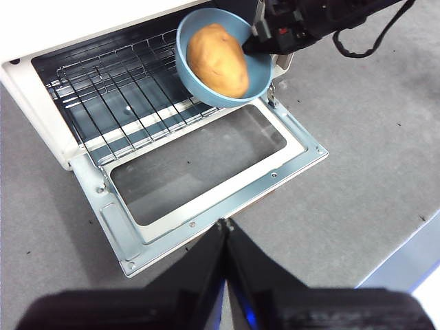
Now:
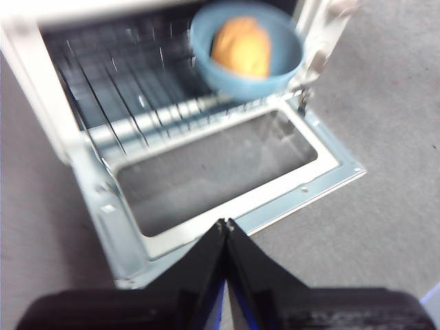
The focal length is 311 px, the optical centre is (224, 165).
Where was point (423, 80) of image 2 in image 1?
[390, 61]
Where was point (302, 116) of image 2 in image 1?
[272, 109]
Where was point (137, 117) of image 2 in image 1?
[124, 127]
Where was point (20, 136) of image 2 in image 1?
[28, 150]
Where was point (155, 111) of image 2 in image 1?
[140, 121]
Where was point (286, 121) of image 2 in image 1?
[259, 114]
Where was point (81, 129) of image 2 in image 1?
[77, 140]
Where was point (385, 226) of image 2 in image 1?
[351, 199]
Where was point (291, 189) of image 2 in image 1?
[262, 175]
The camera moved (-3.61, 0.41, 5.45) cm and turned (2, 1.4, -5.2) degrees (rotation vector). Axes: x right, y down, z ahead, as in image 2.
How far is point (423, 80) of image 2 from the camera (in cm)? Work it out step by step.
Match in image 1: (390, 61)
Lens distortion: small
Without the rotation = (390, 61) rotated by (-2, -1.4, 5.2) degrees = (387, 89)
Parallax in x = 387 − 423 = -36 px
Pixels from centre = 387 − 224 = 163 px
Depth = (focal length × move right − pixels from centre × move ahead) ÷ parallax = (311 × (-3.61) − 163 × 5.45) ÷ (-36) = (-1122.71 − 888.35) ÷ (-36) = -2011.06 ÷ (-36) = 55.9 cm
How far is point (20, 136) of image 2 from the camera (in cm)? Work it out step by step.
Match in image 1: (28, 150)
Lens distortion: small
Without the rotation = (28, 150) rotated by (-2, -1.4, 5.2) degrees = (19, 142)
Parallax in y = 142 − 136 = 6 px, too small to triangulate
Depth by eye ≈ 37.8 cm
